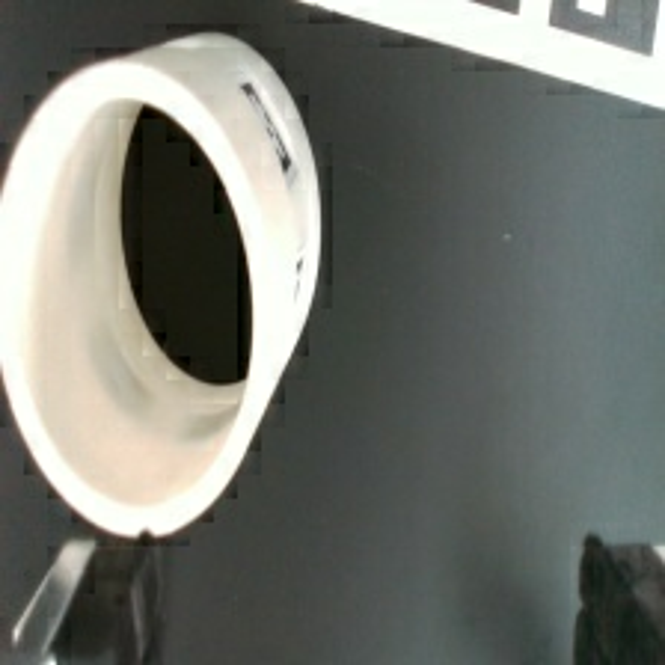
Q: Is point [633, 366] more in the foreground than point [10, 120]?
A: No
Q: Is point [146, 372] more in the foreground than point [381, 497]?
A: Yes
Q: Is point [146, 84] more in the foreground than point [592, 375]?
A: Yes
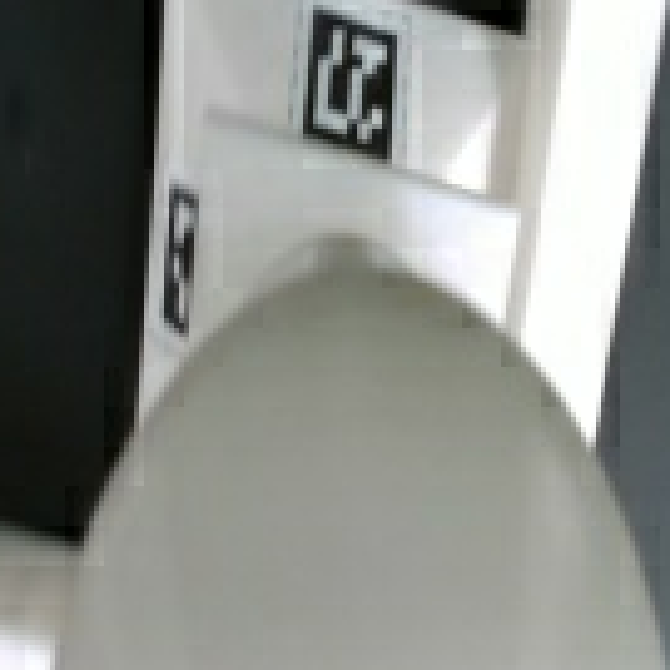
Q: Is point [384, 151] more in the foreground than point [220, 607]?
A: No
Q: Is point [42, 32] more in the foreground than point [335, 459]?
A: No
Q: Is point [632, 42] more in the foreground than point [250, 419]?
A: No
